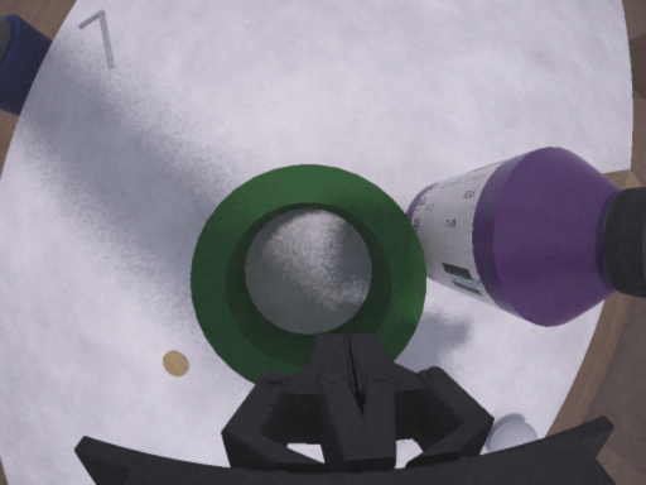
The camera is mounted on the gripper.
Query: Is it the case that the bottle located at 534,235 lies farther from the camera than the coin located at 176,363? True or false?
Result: False
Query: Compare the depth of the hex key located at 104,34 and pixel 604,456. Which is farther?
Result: pixel 604,456
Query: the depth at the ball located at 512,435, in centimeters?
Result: 17.9
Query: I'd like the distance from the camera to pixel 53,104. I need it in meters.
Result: 0.176
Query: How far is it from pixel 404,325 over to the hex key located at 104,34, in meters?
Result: 0.284
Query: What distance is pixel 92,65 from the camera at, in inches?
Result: 7.0
